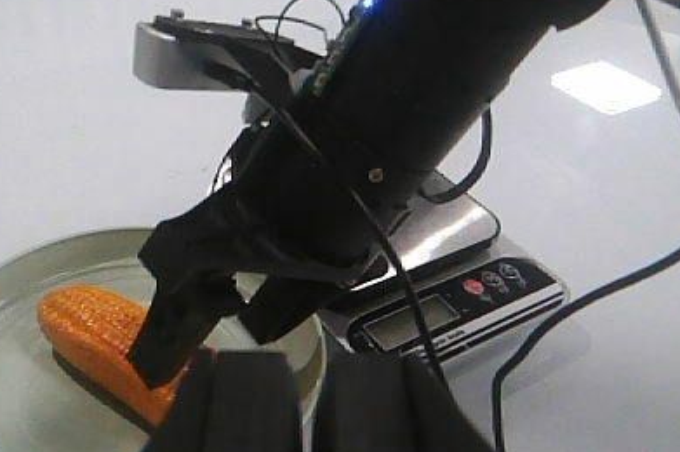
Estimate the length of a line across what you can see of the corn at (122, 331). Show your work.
True span: about 4.3 cm
Edges: (87, 378), (141, 307)
Apparent span = sqrt((141 - 87)^2 + (378 - 307)^2) = 89 px
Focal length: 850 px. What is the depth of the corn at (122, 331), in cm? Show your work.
Distance from the camera = focal length * true span / apparent span = 850 * 4.3 / 89 = 41.1 cm
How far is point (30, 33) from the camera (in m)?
0.784
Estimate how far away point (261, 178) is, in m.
0.328
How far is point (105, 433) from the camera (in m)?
0.411
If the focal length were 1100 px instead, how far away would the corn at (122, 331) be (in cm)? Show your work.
Distance from the camera = focal length * true span / apparent span = 1100 * 4.3 / 89 = 53.1 cm
